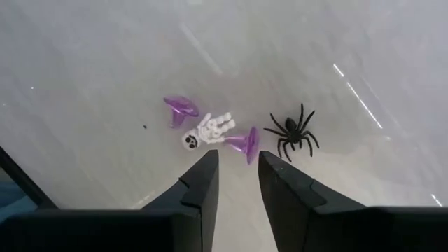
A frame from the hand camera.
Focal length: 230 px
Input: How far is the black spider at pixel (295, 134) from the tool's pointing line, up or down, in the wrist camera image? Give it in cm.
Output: Moving 0.1 cm up aligns it.
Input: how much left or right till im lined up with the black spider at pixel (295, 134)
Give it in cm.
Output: Around 3.5 cm right.
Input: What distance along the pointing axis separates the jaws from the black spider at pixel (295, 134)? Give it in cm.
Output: About 3.5 cm.
